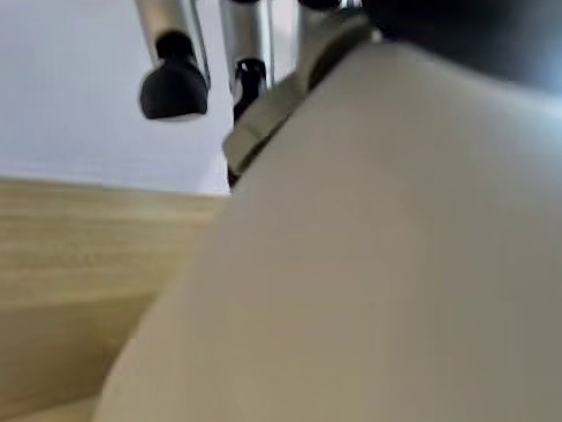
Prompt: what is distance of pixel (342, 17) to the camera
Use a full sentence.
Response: In this image, the depth of pixel (342, 17) is roughly 7.2 cm.

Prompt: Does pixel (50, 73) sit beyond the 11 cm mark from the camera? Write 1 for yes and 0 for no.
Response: 1

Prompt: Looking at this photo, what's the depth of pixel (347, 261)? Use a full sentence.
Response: Pixel (347, 261) is at a depth of 4.9 cm.

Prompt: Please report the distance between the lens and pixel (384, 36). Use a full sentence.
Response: Looking through the camera, pixel (384, 36) is about 6.3 cm away.

